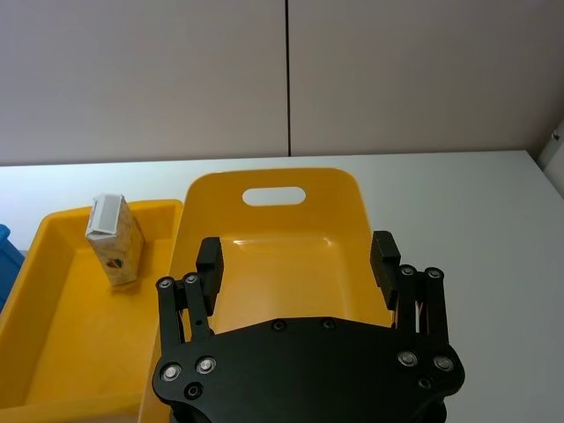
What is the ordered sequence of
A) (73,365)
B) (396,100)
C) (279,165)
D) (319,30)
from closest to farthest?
(73,365)
(319,30)
(396,100)
(279,165)

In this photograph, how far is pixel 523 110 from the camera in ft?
1.832

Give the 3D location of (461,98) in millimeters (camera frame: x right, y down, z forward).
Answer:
(278, -175, 537)

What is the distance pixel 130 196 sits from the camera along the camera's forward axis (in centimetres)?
58.2

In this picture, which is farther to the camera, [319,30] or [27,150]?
[27,150]

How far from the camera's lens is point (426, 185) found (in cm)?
60.4

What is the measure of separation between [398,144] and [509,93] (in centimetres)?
17.9

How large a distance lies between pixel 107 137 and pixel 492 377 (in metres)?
0.668

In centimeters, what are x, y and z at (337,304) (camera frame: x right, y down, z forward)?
(6.9, 12.1, 44.6)

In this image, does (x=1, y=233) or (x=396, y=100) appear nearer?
(x=1, y=233)

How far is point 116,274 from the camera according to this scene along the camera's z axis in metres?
0.446

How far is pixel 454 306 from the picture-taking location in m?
0.457

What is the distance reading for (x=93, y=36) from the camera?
470 mm

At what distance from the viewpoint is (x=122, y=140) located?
1.991 feet

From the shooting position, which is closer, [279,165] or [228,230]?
[228,230]

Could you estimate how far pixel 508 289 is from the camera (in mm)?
472

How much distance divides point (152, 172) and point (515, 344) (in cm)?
60.3

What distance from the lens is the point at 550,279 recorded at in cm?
48.3

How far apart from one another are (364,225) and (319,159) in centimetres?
25.3

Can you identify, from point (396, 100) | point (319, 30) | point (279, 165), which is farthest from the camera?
point (279, 165)

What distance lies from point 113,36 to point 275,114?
0.831ft

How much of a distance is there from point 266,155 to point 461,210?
346 millimetres

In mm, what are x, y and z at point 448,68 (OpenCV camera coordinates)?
(240, -206, 497)
